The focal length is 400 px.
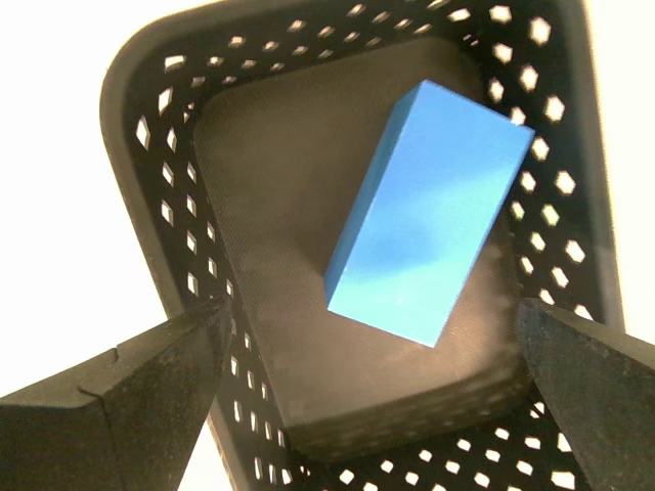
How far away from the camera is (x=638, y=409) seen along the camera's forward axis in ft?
0.22

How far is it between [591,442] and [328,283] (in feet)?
0.32

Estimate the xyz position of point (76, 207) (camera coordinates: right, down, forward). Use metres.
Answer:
(-0.108, -0.018, 0.165)

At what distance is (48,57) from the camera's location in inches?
6.03

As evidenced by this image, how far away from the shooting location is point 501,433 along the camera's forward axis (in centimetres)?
18.5

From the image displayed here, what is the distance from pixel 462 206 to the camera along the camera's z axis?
5.13 inches

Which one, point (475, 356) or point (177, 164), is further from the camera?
point (475, 356)

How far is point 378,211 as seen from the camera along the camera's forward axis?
0.13 meters

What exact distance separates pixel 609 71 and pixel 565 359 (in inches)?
5.78

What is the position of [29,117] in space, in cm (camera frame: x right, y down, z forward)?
(-12.1, -5.2, 15.7)

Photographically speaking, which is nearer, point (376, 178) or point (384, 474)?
point (376, 178)

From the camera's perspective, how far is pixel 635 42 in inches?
6.61

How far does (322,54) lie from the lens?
15.0cm

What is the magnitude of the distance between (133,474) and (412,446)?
155 millimetres

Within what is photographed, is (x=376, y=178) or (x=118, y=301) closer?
(x=376, y=178)

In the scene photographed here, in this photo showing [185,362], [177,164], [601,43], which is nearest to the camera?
[185,362]

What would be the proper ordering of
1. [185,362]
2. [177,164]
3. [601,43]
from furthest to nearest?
[601,43] → [177,164] → [185,362]

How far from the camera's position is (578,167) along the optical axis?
0.12 m

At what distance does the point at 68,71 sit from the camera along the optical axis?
0.507 ft

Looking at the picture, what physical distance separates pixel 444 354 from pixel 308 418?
71 mm

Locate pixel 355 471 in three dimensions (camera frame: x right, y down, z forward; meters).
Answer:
(0.009, 0.103, 0.186)

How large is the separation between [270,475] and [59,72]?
0.584 ft

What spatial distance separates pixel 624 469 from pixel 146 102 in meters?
0.14
